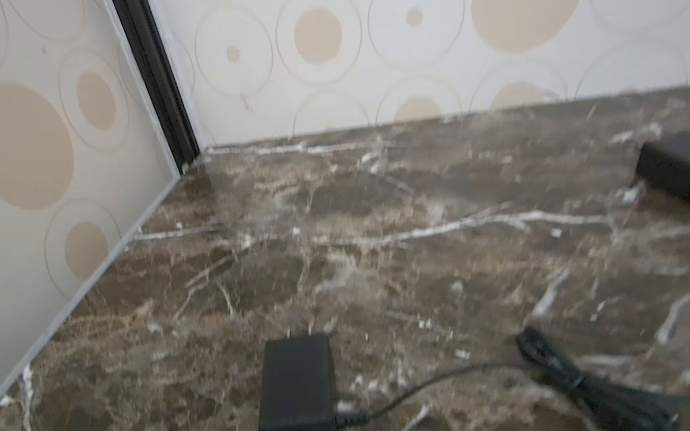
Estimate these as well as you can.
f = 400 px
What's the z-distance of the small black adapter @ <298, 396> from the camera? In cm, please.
about 18.2 cm

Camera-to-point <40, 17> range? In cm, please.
about 36.0 cm

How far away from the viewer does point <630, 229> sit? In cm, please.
about 28.7 cm

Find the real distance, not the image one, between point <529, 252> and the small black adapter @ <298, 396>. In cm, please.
about 18.1 cm

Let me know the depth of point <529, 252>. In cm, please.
about 28.1 cm

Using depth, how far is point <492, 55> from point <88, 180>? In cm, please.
about 47.0 cm

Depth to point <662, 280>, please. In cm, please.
about 24.9 cm

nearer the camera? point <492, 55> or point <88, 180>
point <88, 180>

